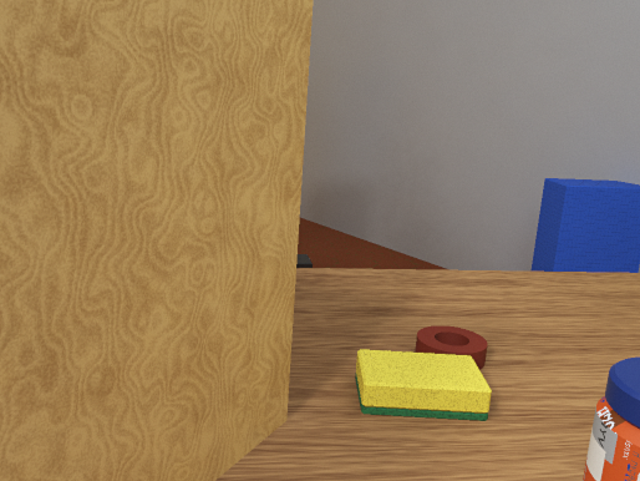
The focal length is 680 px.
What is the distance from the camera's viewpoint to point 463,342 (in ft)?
2.105

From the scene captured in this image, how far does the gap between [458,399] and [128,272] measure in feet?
0.984

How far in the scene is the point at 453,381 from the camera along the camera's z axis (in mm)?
527

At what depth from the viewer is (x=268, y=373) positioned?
0.464m

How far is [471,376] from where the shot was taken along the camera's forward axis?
53.8 centimetres

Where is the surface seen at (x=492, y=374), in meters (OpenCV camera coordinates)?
(0.153, 0.119, 0.608)

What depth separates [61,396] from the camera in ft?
0.965

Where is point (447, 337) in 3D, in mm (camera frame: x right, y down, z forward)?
(121, 92, 648)

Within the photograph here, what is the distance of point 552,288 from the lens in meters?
0.868

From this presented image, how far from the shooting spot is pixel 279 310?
0.462 meters

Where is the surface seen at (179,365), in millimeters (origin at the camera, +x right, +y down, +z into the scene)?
(-77, 69, 370)

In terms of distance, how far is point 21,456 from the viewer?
28.0 centimetres

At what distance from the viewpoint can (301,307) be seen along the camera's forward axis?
29.04 inches

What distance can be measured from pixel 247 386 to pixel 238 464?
0.171ft
